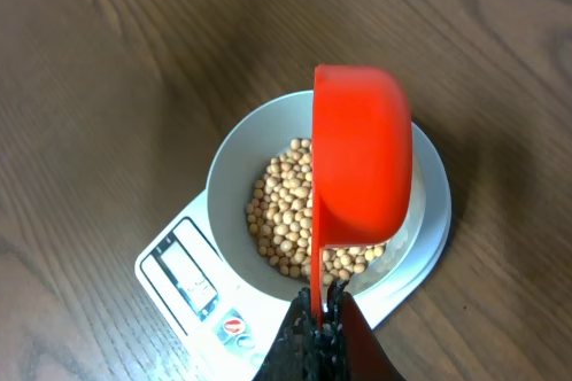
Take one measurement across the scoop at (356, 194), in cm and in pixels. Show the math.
Physical span ~ 2.6 cm
Edges: (312, 194), (409, 195)
Span in the image = sqrt((409 - 312)**2 + (195 - 194)**2) = 97 px
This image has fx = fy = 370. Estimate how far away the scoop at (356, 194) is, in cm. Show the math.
Distance from the camera = focal length * physical span / span in the image = 370 * 2.6 / 97 = 9.9 cm
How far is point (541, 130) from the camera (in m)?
0.274
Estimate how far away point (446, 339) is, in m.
0.248
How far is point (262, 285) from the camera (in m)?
0.198
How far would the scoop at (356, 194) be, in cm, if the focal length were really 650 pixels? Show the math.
Distance from the camera = focal length * physical span / span in the image = 650 * 2.6 / 97 = 17.4 cm
